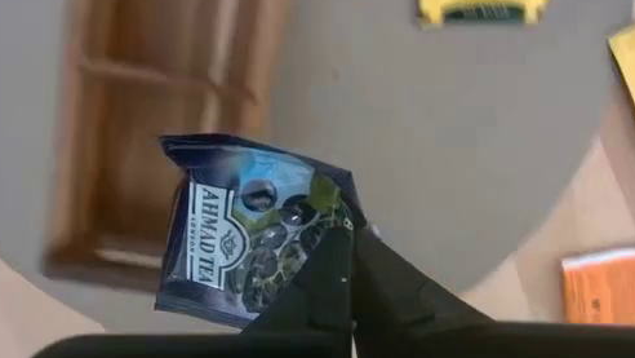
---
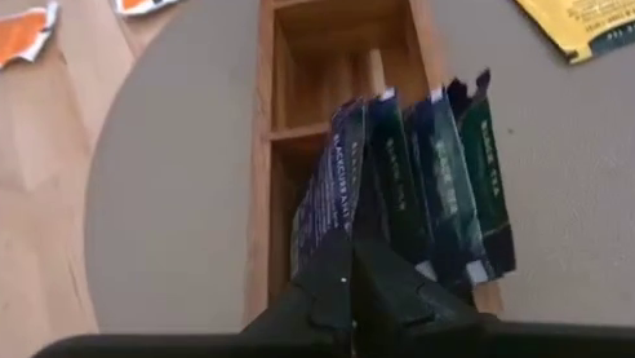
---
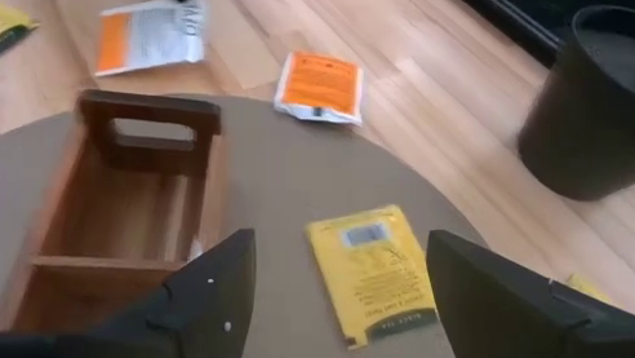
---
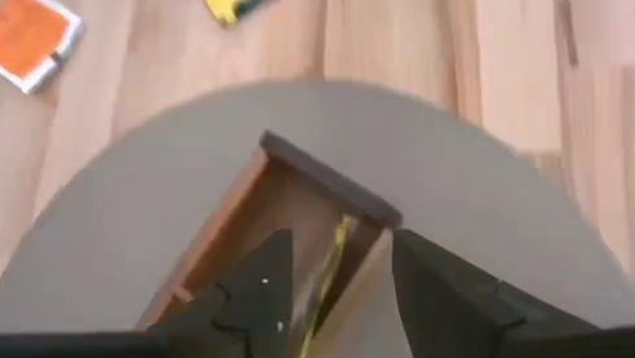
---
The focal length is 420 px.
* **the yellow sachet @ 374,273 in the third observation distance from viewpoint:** 23.8cm
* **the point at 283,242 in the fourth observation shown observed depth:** 9.4cm
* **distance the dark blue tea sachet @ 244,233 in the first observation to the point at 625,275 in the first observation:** 25.5cm
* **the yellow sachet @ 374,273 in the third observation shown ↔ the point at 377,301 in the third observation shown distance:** 1.6cm
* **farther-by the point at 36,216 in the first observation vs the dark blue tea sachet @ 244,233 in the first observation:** 10.2cm
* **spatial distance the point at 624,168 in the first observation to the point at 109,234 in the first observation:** 27.8cm
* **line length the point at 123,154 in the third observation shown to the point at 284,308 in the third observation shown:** 12.2cm
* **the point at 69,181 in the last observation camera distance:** 26.5cm
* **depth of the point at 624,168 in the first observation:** 24.3cm
